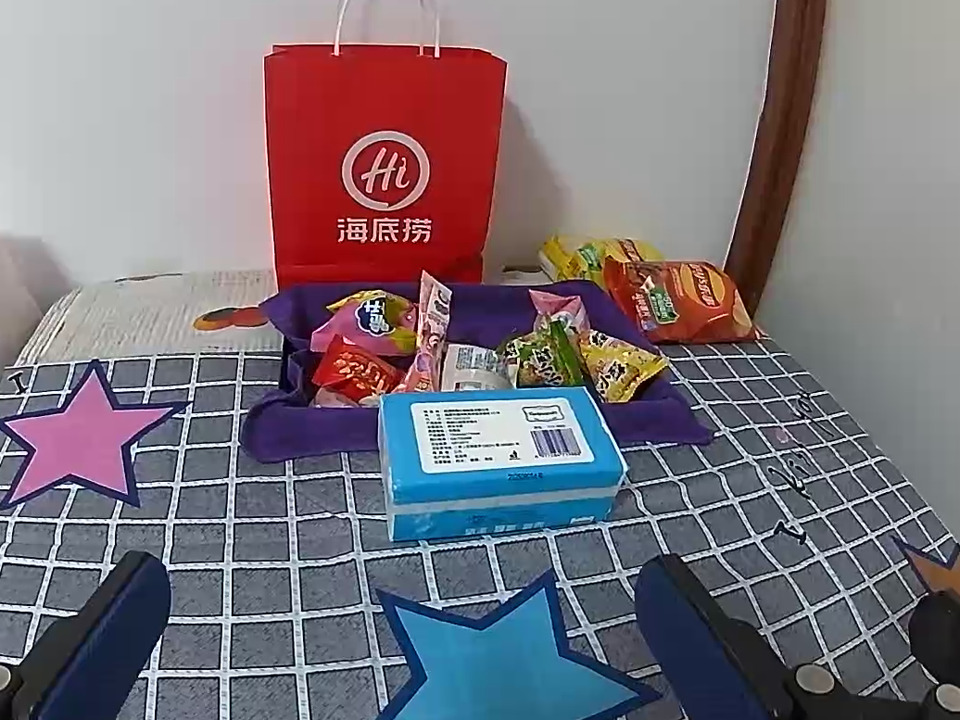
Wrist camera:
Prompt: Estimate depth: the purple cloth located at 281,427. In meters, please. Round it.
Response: 0.41 m

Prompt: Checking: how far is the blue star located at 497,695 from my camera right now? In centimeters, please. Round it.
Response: 28 cm

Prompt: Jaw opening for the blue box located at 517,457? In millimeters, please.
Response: 97 mm

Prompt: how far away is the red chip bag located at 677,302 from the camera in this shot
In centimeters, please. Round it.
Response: 57 cm

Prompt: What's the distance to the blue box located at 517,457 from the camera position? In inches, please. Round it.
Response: 14 in

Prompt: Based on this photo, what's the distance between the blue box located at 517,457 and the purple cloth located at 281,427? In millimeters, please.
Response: 172 mm

